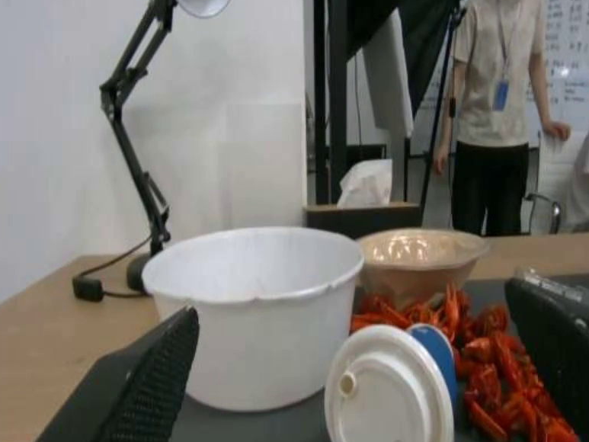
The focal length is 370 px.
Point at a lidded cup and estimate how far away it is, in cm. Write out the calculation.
Position in the image: (395, 410)
Edge pixels: (324, 412), (453, 412)
Span in the image = 453 - 324 = 129 px
True span ≈ 8.5 cm
Depth = focal length × true span / span in the image = 370 × 8.5 / 129 = 24.4 cm
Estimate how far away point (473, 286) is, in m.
0.577
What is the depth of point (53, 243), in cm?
79.7
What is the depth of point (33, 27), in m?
0.711
